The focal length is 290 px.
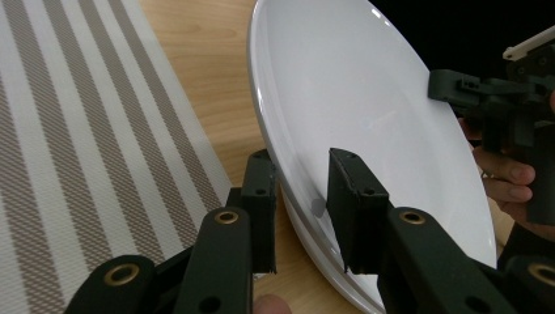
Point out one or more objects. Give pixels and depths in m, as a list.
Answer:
- plate [367, 98]: 0.200 m

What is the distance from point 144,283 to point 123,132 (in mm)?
153

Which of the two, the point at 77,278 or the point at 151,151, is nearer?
the point at 77,278

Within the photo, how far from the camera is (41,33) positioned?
190 mm

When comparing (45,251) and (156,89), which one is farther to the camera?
(156,89)

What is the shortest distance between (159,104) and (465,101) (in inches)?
9.23

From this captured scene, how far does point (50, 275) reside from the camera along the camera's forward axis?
0.128 meters

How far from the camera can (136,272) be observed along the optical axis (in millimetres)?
57

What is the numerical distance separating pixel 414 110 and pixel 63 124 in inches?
9.41

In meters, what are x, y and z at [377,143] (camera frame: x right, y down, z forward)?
(0.066, -0.009, 0.189)

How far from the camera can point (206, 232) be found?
2.53 inches

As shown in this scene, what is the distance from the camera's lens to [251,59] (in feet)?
0.352

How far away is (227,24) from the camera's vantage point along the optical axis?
1.023 ft

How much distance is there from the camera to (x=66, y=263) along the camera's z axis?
0.435 feet

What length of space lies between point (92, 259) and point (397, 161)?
0.186m

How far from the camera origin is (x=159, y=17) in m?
0.260

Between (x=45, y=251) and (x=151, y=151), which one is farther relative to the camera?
(x=151, y=151)

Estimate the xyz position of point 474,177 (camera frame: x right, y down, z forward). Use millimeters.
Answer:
(154, 16, 221)
